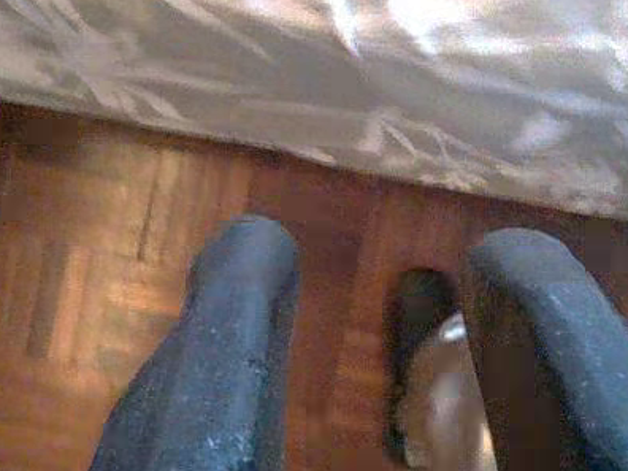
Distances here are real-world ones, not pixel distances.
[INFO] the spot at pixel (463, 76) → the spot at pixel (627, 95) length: 6.7 cm
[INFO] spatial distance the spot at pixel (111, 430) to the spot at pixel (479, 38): 22.0 cm
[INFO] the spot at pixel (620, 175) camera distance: 34.8 cm
